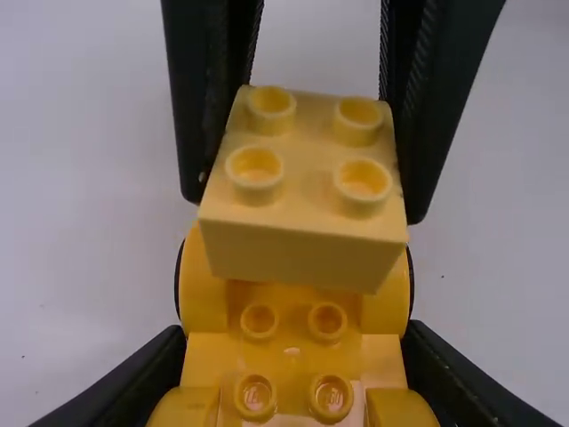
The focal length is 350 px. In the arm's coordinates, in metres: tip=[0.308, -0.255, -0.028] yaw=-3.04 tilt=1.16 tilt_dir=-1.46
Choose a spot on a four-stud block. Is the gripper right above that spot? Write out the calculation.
Four-stud block: at (307, 178)
Where the gripper would land: (293, 342)
Gap right in the image ~ 0.004 m
Gap up in the image ~ 0.007 m
Image right, in the arm's axes = (cos(yaw), sin(yaw)) = (cos(-3.04), sin(-3.04)) = (-0.995, -0.101)
Image up, in the arm's axes = (-sin(yaw), cos(yaw)) = (0.101, -0.995)
Move = gap right * image right + gap up * image up = 0.004 * (-0.995, -0.101) + 0.007 * (0.101, -0.995) = (-0.003, -0.007) m
Goal = tip + move = (0.308, -0.255) + (-0.003, -0.007) = (0.305, -0.262) m
Distance to move = sqrt((-0.003)**2 + (-0.007)**2) = 0.008 m
Lined up (within 0.02 m)? 0.008 < 0.02, so yes
